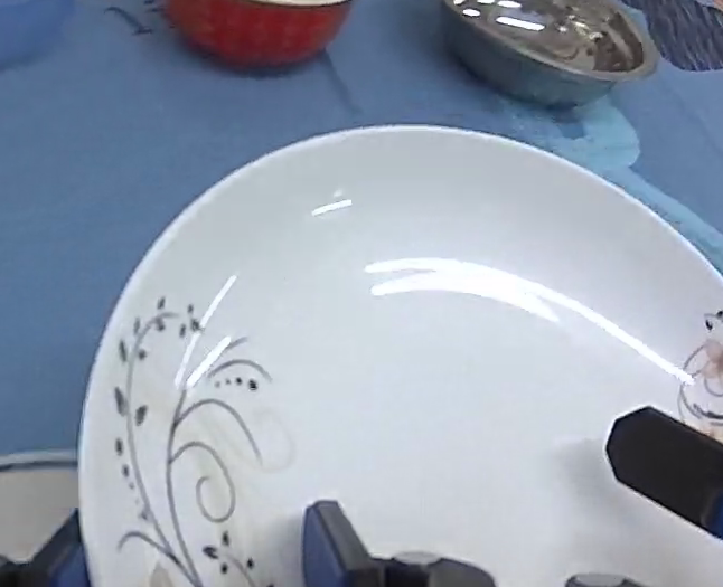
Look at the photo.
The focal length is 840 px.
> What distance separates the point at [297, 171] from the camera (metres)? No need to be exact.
0.19 metres
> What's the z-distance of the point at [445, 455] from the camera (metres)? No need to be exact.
0.19 metres
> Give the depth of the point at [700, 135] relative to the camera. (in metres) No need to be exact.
0.51 metres
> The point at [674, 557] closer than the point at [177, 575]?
No
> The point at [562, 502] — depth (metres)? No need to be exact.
0.19 metres
